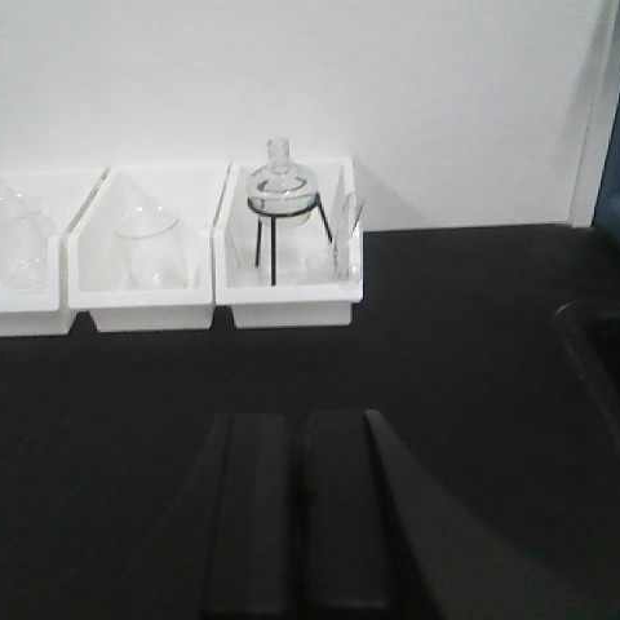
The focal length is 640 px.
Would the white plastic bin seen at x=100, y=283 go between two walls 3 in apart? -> No.
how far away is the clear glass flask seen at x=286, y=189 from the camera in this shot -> 26.3 in.
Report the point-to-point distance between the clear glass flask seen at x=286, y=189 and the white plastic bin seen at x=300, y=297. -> 4.5 in.
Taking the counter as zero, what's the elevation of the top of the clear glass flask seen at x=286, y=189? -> 7.2 in.
